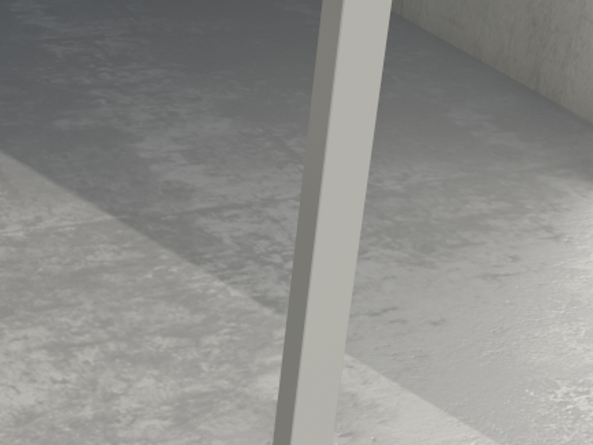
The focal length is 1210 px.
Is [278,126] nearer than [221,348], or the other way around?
[221,348]

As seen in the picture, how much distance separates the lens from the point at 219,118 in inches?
164

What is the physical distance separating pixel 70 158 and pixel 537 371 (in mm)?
1604

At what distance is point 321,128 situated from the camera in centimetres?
110

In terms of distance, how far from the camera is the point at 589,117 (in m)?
4.51

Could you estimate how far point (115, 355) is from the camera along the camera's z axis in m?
2.79

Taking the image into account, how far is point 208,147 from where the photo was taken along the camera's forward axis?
12.9ft

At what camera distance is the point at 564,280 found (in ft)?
11.0

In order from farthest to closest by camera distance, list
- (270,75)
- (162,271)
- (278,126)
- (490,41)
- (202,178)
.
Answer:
(490,41) > (270,75) > (278,126) > (202,178) > (162,271)

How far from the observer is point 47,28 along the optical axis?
192 inches

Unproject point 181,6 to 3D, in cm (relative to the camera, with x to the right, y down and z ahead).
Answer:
(-51, -96, 534)

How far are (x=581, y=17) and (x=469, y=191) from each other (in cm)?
105

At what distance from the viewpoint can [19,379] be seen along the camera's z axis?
105 inches

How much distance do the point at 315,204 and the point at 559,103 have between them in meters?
3.68

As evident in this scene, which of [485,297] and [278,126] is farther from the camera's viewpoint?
[278,126]

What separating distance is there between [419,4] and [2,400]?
333 cm

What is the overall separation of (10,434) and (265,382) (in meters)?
0.58

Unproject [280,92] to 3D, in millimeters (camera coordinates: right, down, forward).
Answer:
(-61, -480, 4462)

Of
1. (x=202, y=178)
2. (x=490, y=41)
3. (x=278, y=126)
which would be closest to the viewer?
(x=202, y=178)

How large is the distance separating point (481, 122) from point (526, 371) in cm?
164

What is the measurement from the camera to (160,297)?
304cm

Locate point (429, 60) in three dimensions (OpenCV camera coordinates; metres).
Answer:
(0.54, -0.66, 4.98)

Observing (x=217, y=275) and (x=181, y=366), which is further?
(x=217, y=275)
